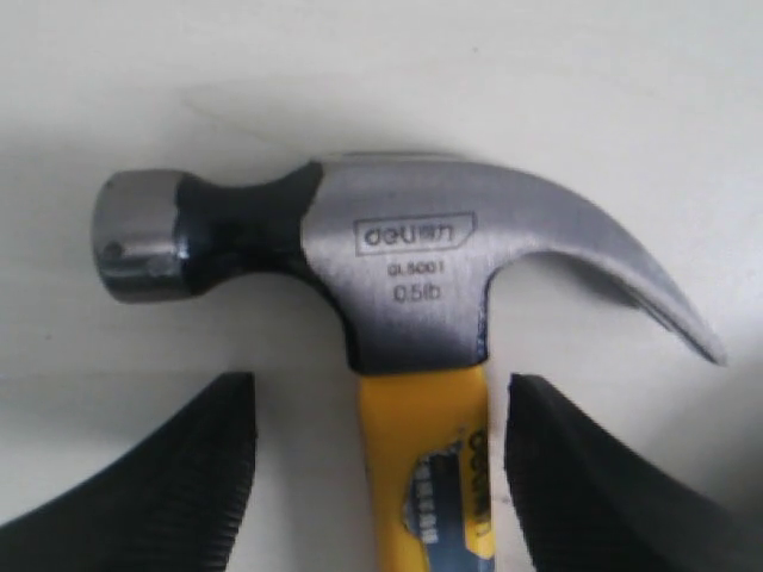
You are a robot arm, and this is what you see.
offset from gripper axis to the hammer (centimetres): right by 0.2; up by 4.2
the hammer distance from viewpoint (centimetres): 9.4
